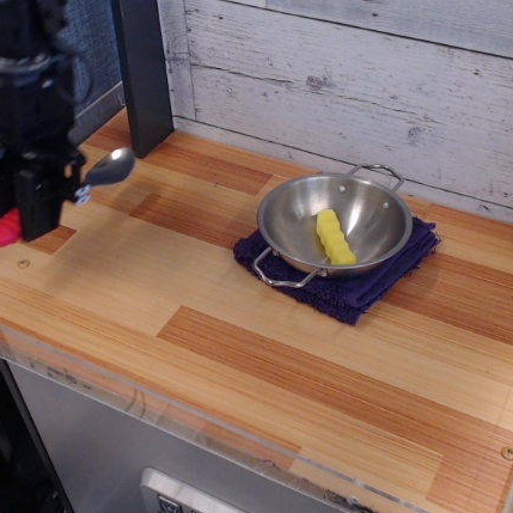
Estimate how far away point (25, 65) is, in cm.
39.2
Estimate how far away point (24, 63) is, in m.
0.393
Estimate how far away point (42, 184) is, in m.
0.426
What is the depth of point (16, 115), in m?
0.406
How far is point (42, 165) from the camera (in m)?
0.421
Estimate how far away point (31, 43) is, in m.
0.393
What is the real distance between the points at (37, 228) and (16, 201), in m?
0.040
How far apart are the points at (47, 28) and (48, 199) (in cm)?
9.8
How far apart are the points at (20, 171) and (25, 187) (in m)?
0.010
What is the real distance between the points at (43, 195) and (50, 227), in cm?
3.5
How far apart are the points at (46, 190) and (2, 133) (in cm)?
4.0
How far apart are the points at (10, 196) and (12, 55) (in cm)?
10.2
